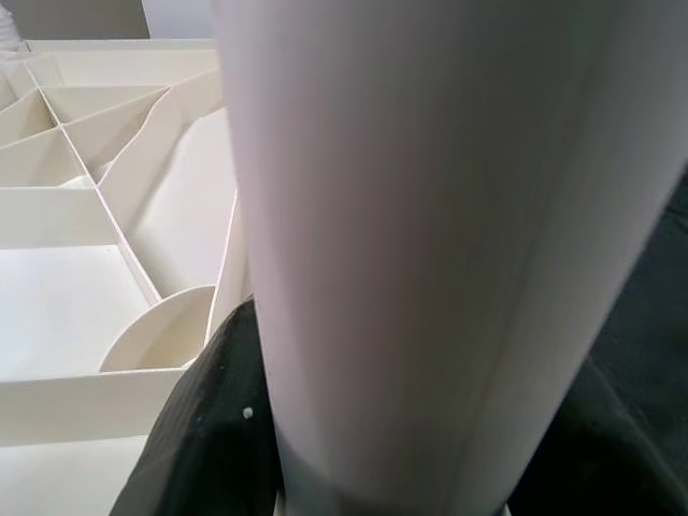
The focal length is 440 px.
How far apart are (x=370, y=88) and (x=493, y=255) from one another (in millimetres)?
23

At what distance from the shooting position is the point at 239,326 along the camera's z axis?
69 mm

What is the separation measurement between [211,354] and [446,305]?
0.036 meters

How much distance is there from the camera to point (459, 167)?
0.147ft

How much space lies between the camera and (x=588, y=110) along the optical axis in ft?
0.139

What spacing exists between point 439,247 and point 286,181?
0.77 inches

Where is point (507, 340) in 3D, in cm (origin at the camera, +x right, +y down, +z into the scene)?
(2.1, 1.1, 5.5)

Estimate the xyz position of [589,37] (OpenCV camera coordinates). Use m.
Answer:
(0.022, -0.019, 0.039)

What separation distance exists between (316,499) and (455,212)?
0.044 m

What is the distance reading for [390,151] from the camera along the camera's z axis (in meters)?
0.045

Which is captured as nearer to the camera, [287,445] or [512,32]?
[512,32]

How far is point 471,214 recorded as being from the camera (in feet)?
0.154

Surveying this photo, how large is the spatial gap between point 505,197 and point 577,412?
0.115 feet

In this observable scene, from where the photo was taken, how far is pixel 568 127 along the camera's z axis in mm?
43

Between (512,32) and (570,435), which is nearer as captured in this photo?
(512,32)

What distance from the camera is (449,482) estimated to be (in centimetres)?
5.7

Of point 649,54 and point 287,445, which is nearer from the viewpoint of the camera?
point 649,54

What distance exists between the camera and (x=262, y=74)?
1.85 inches

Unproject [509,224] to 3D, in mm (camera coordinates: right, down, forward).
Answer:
(18, -3, 47)

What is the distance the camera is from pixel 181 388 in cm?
6.2
